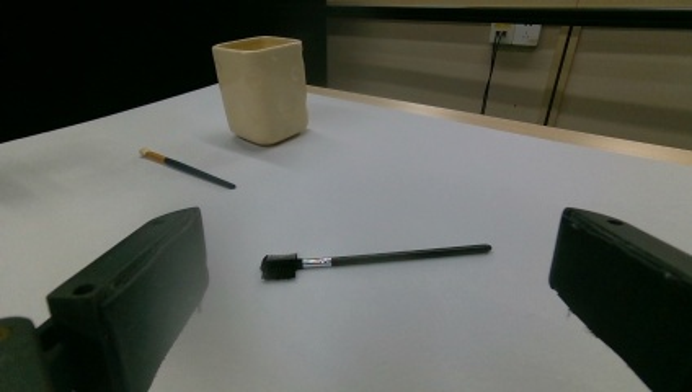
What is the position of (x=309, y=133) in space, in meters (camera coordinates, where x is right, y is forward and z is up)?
(-0.045, 0.454, 0.081)

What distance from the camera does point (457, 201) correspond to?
30.7 centimetres

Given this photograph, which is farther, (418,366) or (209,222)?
(209,222)

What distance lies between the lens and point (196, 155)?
1.353ft

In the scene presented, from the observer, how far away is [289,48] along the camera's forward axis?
38.9cm

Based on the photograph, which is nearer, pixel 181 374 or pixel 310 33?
pixel 181 374

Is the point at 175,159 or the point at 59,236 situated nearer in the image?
the point at 59,236

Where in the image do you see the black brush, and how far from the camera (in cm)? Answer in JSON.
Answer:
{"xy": [376, 260], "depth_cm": 24.8}

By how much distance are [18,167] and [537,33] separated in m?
1.45

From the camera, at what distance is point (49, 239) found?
0.946 feet

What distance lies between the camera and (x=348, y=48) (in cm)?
166.3

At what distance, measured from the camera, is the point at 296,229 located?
285 mm

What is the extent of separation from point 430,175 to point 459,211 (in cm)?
6.4

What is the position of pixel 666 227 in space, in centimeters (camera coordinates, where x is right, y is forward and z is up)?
(24.1, 26.3, -2.4)

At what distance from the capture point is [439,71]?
4.889 feet

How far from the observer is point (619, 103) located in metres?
1.22

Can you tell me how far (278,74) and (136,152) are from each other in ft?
0.66

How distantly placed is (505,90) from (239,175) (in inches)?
52.28

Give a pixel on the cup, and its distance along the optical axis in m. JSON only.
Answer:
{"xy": [261, 89], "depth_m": 0.384}

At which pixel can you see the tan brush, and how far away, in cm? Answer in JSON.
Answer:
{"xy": [186, 169], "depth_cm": 37.8}
